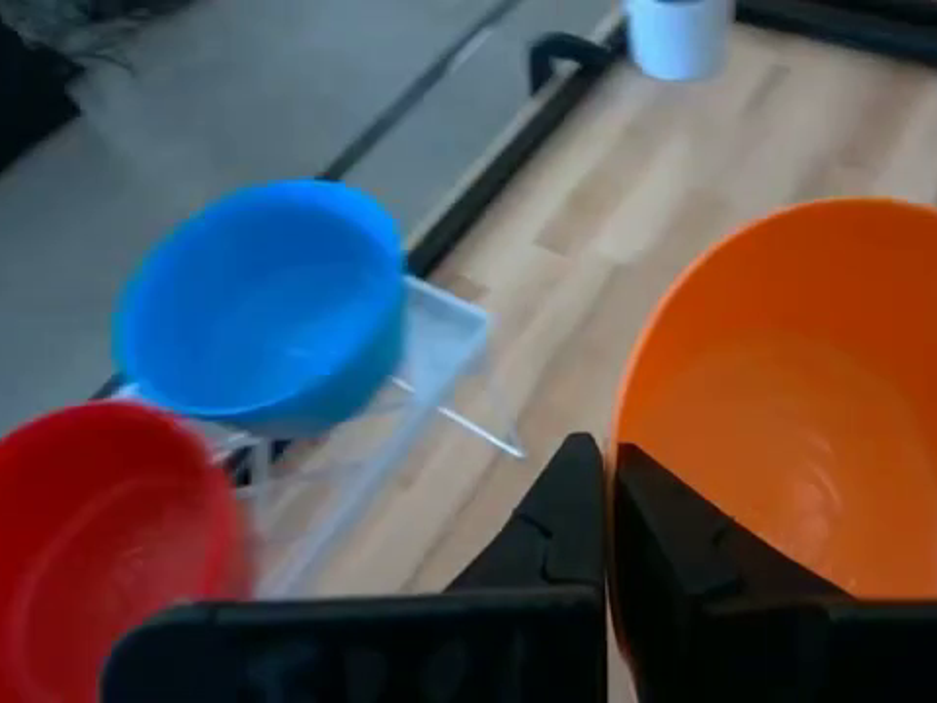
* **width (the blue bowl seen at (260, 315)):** 11.8cm
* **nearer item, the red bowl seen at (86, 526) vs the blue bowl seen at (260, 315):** The red bowl
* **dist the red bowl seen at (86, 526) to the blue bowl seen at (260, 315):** 11.4cm
